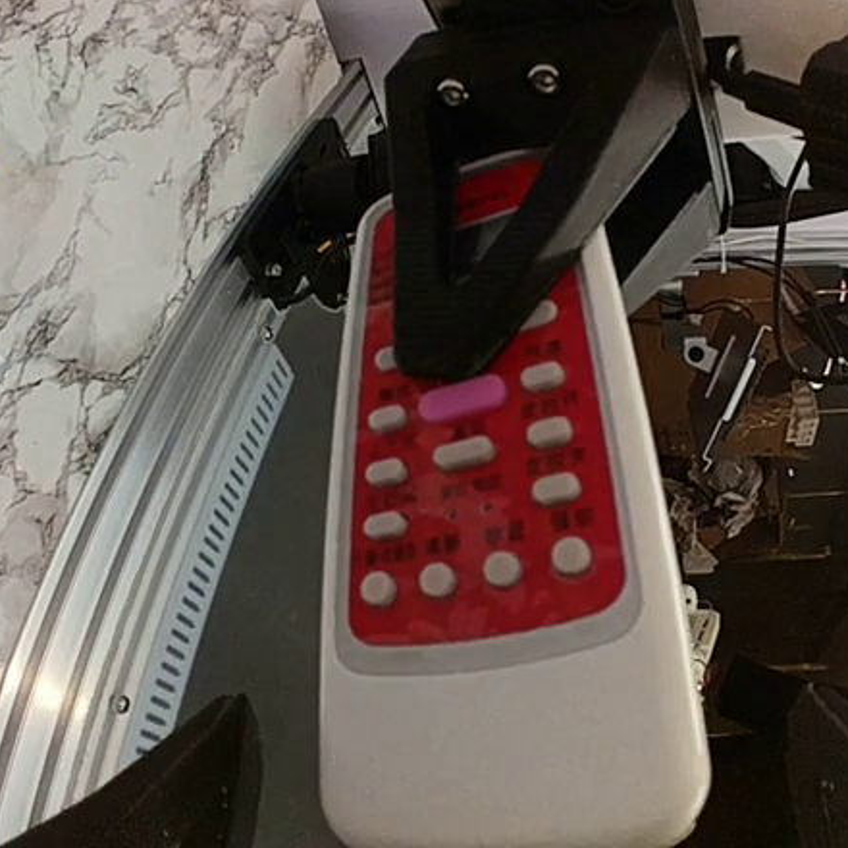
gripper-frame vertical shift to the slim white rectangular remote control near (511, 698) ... Up by 2 centimeters
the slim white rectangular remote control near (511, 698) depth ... 7 centimeters
